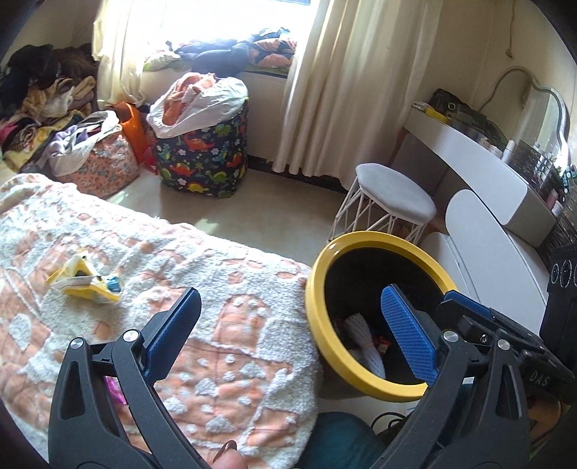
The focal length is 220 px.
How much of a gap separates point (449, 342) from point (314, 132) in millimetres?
1206

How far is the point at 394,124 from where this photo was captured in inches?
40.92

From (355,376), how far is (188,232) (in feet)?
0.926

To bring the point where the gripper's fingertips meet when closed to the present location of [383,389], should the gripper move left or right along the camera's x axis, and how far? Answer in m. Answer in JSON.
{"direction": "right", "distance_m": 0.094}

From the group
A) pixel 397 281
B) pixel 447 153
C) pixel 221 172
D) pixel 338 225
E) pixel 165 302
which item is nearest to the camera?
pixel 165 302

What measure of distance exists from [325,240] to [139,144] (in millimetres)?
1321

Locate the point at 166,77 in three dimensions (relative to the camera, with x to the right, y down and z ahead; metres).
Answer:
(-0.813, -1.016, 1.060)

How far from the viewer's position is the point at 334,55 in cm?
82.0

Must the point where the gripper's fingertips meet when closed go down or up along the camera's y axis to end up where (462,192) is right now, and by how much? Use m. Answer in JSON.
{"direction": "up", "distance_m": 0.163}

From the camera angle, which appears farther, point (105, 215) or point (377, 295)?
point (377, 295)

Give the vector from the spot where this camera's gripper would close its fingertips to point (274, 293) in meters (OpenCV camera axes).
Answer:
(-0.017, 0.043, 0.135)

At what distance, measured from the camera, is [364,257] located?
357 mm

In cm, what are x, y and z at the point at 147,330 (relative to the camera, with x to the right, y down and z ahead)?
(-5.6, 4.0, 6.9)

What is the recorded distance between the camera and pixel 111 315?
0.172 metres

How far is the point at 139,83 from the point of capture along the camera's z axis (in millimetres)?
1019

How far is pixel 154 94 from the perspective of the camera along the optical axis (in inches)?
44.51

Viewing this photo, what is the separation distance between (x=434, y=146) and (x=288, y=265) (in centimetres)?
89.3

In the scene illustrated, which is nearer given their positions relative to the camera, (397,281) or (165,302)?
(165,302)

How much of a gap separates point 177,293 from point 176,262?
4.3 centimetres

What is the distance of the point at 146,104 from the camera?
1.159m

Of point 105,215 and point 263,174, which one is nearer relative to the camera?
point 105,215

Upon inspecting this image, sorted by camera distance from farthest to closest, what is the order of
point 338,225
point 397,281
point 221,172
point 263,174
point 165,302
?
point 263,174 > point 338,225 > point 221,172 > point 397,281 > point 165,302

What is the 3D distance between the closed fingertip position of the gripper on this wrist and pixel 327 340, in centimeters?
11.0

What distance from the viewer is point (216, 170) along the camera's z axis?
1.029 m

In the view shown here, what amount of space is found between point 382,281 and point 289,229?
765 mm

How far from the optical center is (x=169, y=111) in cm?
80.9

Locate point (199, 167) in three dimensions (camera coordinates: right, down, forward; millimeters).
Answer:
(-428, -299, 988)
